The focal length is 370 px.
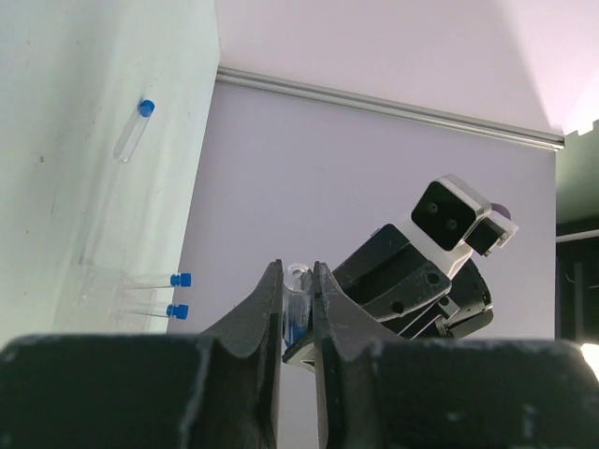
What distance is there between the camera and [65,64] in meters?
0.236

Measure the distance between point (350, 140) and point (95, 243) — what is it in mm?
699

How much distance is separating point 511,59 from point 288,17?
1.433 feet

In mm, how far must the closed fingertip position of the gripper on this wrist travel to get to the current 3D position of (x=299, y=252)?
698

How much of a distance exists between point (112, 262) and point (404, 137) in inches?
30.50

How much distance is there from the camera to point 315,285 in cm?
11.5

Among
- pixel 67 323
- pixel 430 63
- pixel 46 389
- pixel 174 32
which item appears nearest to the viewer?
pixel 46 389

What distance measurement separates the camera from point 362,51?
73.8 cm

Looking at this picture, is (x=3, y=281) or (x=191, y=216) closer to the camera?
(x=3, y=281)

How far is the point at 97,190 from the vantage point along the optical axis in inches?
12.31

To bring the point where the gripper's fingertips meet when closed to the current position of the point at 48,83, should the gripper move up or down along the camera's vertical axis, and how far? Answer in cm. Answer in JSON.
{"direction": "up", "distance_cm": 10.6}

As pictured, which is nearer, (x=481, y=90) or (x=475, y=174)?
(x=481, y=90)

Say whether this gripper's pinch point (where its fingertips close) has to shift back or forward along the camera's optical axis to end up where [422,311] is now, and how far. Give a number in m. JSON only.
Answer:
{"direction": "forward", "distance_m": 0.088}

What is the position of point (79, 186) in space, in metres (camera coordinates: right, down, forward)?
(-0.173, -0.032, 0.280)

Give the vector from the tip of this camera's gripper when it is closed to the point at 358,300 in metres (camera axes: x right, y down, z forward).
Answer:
(0.038, 0.029, 0.084)

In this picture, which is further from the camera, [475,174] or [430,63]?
[475,174]

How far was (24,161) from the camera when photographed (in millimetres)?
211

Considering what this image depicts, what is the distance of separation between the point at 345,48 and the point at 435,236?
1.952 feet

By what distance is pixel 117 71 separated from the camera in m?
0.314

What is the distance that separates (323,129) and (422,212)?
0.679 m

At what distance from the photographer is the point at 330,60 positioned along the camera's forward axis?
2.556ft

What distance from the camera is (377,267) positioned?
246 millimetres

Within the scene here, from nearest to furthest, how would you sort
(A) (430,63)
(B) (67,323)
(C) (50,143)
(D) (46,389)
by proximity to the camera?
(D) (46,389) < (C) (50,143) < (B) (67,323) < (A) (430,63)

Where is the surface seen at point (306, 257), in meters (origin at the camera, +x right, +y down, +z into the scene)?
(0.009, 0.070, 0.847)

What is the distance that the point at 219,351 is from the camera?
4.0 cm

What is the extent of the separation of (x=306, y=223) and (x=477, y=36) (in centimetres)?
50.0

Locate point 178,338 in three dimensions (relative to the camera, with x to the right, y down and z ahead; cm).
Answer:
(-1.2, 1.0, 3.4)
